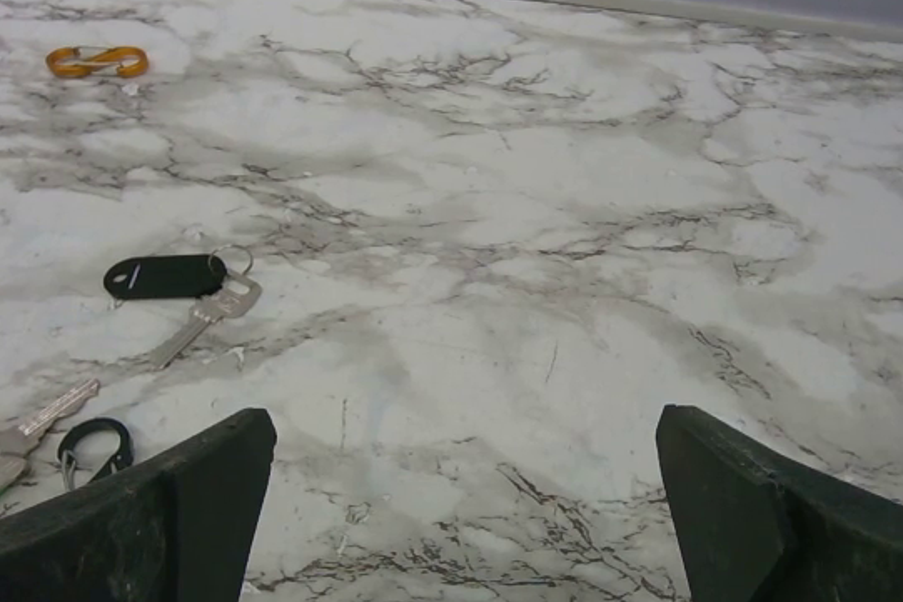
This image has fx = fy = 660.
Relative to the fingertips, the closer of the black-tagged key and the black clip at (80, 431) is the black clip.
